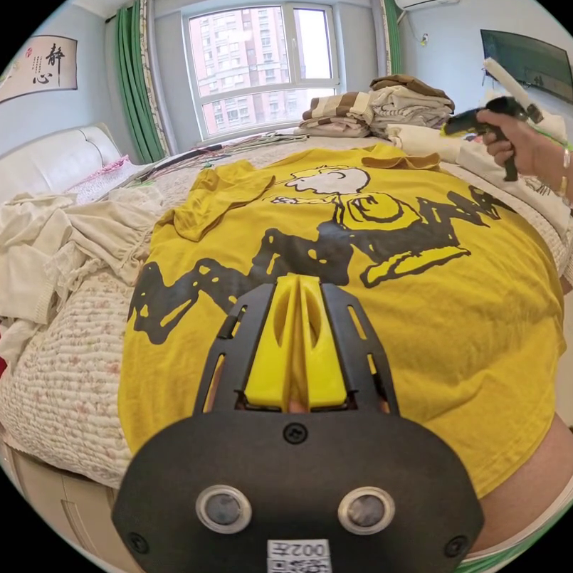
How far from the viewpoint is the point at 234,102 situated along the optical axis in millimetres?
1755

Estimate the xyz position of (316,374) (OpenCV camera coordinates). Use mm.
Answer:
(11, 32, 69)

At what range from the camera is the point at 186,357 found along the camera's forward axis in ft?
0.42

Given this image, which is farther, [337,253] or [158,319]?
[337,253]

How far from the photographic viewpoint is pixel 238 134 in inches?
74.98

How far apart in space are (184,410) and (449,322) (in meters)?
0.20

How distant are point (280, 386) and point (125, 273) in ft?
0.85

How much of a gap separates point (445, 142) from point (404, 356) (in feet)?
2.27

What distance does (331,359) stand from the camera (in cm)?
7.4

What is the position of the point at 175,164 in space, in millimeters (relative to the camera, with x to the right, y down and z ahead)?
(-650, -682, 924)

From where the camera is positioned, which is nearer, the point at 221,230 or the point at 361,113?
the point at 221,230

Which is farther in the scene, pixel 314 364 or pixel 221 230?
pixel 221 230

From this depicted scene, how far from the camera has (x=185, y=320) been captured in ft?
0.49

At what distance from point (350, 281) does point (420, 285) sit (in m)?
0.06

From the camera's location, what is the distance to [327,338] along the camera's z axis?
0.08m

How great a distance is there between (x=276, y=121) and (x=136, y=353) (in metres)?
2.86

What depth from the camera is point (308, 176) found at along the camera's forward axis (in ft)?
1.16

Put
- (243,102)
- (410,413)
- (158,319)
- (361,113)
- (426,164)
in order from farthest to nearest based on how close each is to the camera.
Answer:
(243,102)
(361,113)
(426,164)
(158,319)
(410,413)

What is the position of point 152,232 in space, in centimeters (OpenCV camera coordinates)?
(-19.5, -7.5, 24.9)

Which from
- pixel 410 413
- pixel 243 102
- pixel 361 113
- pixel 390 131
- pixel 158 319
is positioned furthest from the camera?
pixel 243 102

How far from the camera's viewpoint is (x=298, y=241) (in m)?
0.20

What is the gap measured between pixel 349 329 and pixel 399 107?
3.174 ft

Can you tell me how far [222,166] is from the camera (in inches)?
17.12
